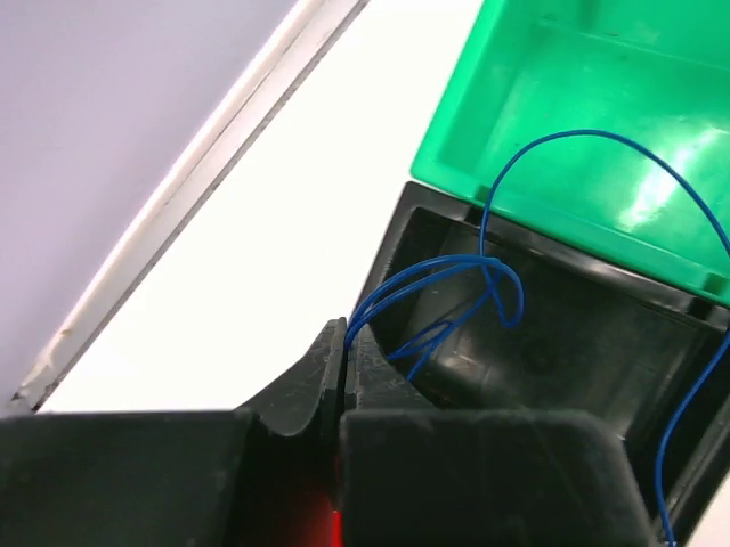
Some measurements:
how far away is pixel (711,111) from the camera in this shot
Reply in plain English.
The z-distance from the camera to pixel (711,111) is 217 mm.
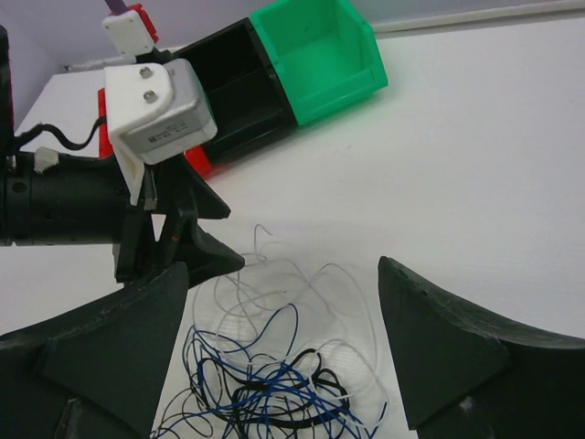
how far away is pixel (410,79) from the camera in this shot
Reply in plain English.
The z-distance from the camera to pixel (410,79) is 466 mm.
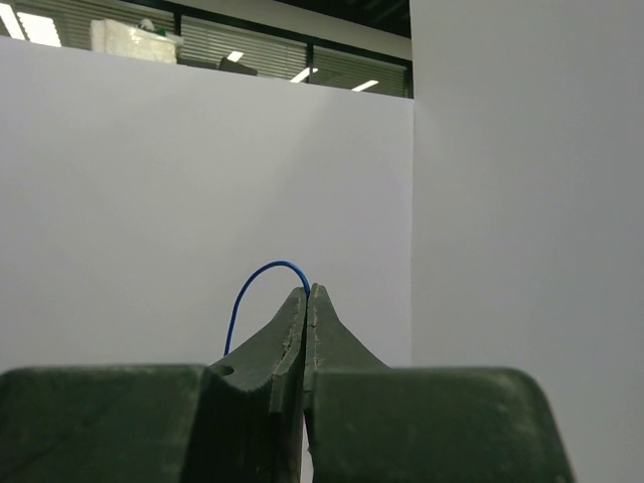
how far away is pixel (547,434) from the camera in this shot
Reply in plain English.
The z-distance from the camera to pixel (547,434) is 31 mm.
